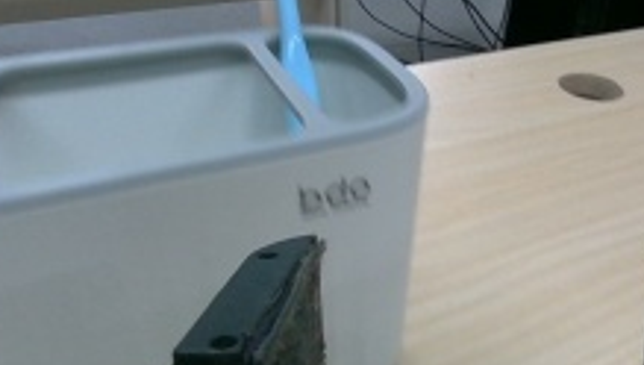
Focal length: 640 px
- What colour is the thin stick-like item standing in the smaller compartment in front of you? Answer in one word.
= Blue
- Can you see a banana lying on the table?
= No, there is no banana on the table.
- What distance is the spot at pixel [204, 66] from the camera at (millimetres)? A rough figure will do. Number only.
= 224
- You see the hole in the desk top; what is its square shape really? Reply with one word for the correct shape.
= Round
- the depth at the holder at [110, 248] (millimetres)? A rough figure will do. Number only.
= 160
